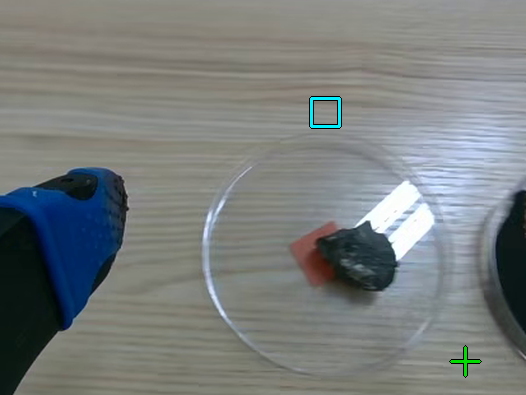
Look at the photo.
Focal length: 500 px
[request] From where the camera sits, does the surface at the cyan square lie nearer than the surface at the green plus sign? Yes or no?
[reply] No.
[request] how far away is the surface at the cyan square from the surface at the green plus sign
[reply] Roughly 12 cm in a straight line.
